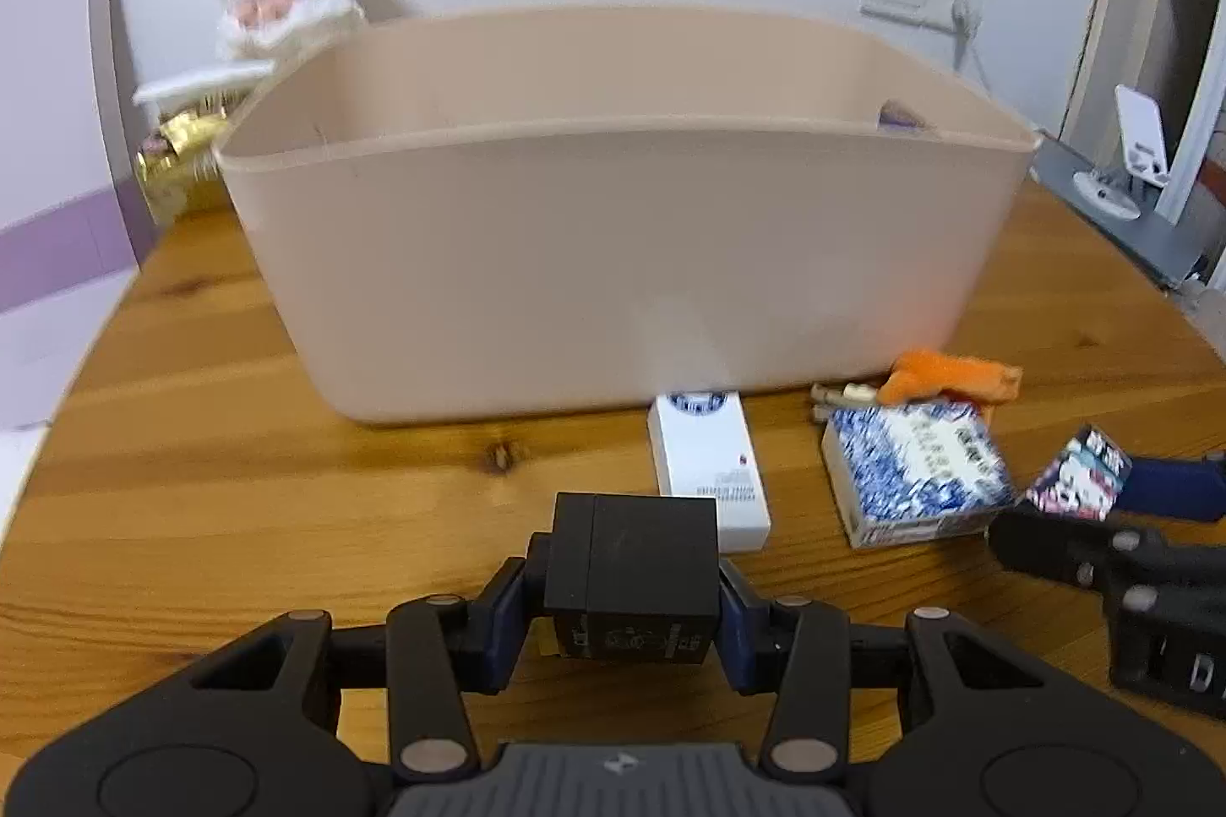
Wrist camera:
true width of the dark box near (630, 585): 0.036 m
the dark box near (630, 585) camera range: 0.129 m
